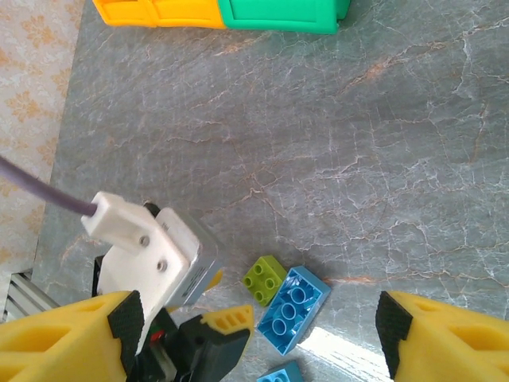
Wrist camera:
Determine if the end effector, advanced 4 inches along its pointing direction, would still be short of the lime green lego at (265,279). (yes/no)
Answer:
yes
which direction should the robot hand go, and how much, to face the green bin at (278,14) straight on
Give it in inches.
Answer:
right by 0.7; up by 3.6
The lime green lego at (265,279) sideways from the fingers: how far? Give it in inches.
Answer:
right by 0.3
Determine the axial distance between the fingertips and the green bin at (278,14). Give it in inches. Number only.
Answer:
9.3
